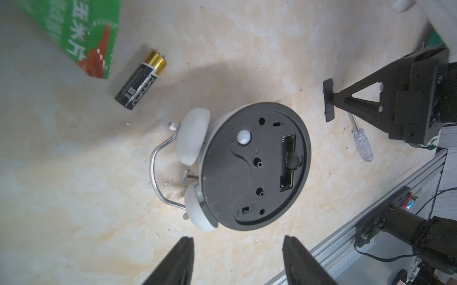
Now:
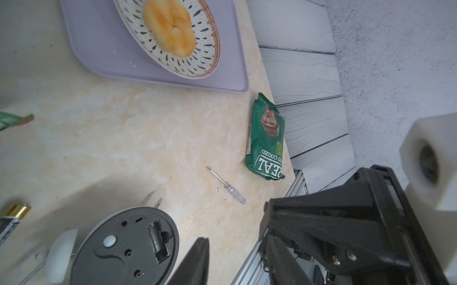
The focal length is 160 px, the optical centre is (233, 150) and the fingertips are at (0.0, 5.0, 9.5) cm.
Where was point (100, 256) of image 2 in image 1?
[232, 152]
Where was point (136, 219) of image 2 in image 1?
[274, 121]
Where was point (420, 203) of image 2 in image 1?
out of view
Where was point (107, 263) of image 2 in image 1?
[237, 164]
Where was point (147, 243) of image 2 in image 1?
[276, 159]
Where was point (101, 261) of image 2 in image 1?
[233, 159]
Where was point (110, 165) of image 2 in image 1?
[244, 41]
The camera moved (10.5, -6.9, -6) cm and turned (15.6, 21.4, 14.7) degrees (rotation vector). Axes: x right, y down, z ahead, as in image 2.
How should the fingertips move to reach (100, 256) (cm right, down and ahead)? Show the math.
Match in image 1: (232, 152)
Lens distortion: small
Without the rotation = (232, 152) rotated by (-15.6, -21.4, -14.7) degrees = (175, 207)
Parallax in x = 175 - 100 = 75 px
Pixels from centre = 175 - 233 = -58 px
Depth = (focal length * move right - pixels from centre * move ahead) / parallax = (160 * 10.5 - (-58) * (-6)) / 75 = (1680 - 348) / 75 = 1332 / 75 = 17.8 cm
Right of the camera ≈ -15.0 cm
Down from the camera ≈ 11.2 cm
Offset = (right, down, depth) - fingertips = (-15.0, 11.2, 17.8) - (0.0, 5.0, 9.5) = (-15.0, 6.2, 8.3) cm
Is that point where the fingertips would close? no
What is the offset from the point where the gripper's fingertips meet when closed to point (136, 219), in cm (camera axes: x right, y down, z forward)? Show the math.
Match in image 1: (274, 121)
Lens distortion: small
Without the rotation = (274, 121) rotated by (-15.6, -21.4, -14.7) degrees = (211, 164)
Parallax in x = 211 - 136 = 75 px
Pixels from centre = 211 - 233 = -22 px
Depth = (focal length * move right - pixels from centre * move ahead) / parallax = (160 * 10.5 - (-22) * (-6)) / 75 = (1680 - 132) / 75 = 1548 / 75 = 20.6 cm
Right of the camera ≈ -12.5 cm
Down from the camera ≈ 8.3 cm
Offset = (right, down, depth) - fingertips = (-12.5, 8.3, 20.6) - (0.0, 5.0, 9.5) = (-12.5, 3.3, 11.1) cm
Is that point where the fingertips would close? no
